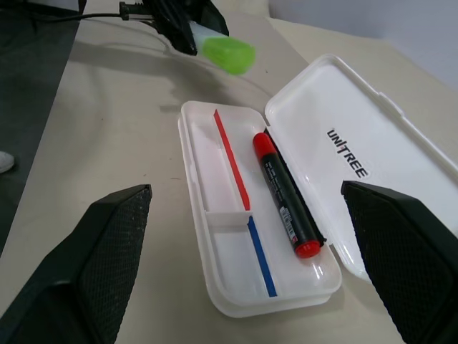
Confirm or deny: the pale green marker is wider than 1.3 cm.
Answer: yes
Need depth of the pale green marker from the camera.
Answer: 22 cm
